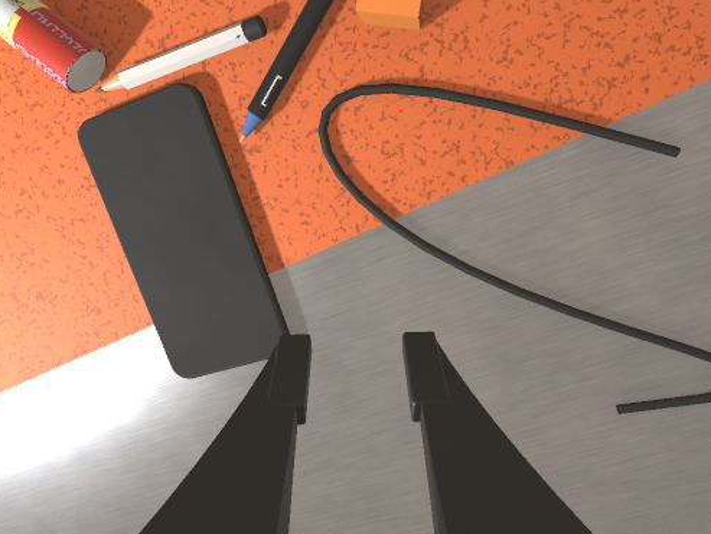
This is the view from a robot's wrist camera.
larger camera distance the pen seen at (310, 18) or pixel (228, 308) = Pixel (228, 308)
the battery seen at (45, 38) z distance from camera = 23.8 cm
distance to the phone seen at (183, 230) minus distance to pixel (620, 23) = 4.6 cm
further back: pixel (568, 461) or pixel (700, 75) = Pixel (568, 461)
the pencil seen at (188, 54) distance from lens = 24.6 cm
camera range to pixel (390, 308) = 27.2 cm
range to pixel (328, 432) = 29.6 cm
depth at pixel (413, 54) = 23.9 cm
